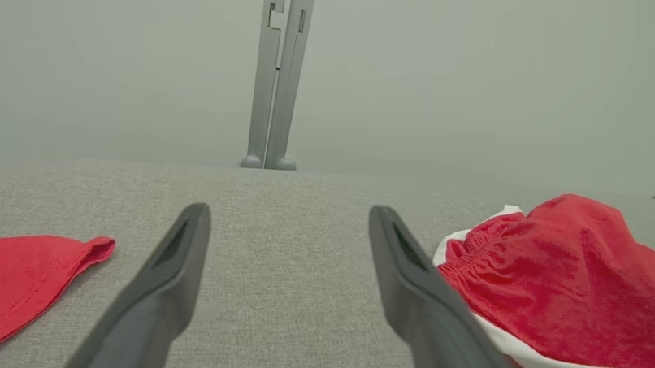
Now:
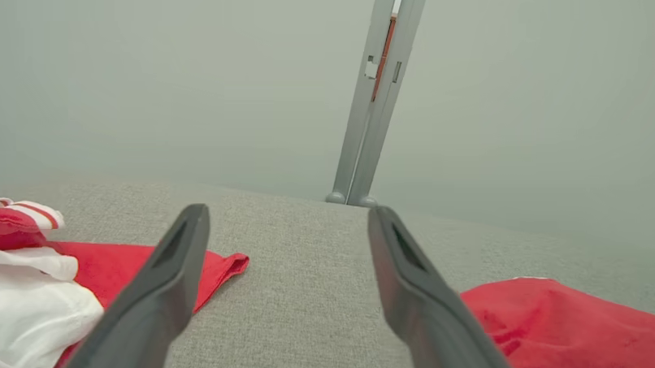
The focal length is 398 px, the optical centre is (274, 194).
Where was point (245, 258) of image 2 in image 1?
[110, 242]
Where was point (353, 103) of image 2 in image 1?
[258, 58]
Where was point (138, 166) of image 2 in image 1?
[23, 142]
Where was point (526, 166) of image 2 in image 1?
[437, 115]
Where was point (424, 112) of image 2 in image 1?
[334, 64]
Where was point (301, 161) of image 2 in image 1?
[209, 124]
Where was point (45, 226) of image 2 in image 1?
out of view
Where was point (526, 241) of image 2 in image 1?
[433, 191]
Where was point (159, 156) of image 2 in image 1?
[46, 129]
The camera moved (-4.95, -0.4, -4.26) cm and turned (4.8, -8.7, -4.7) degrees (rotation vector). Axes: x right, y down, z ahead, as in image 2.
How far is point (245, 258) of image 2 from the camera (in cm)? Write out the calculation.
In image 1: (110, 242)
Lens distortion: small
Without the rotation = (110, 242) rotated by (-4.8, 8.7, 4.7) degrees = (171, 262)
Shift in x = 171 - 245 = -74 px
Pixels from centre = 171 - 274 = -103 px
Depth = (focal length × move right - pixels from centre × move ahead) / shift = (398 × (-4.95) - (-103) × (-4.26)) / (-74) = (-1970.1 - 438.78) / (-74) = -2408.88 / (-74) = 32.6 cm
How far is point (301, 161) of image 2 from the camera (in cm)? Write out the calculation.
In image 1: (209, 124)
Lens distortion: small
Without the rotation = (209, 124) rotated by (-4.8, 8.7, 4.7) degrees = (275, 156)
Shift in x = 275 - 301 = -26 px
Pixels from centre = 275 - 274 = 1 px
Depth = (focal length × move right - pixels from centre × move ahead) / shift = (398 × (-4.95) - 1 × (-4.26)) / (-26) = (-1970.1 - (-4.26)) / (-26) = -1965.84 / (-26) = 75.6 cm
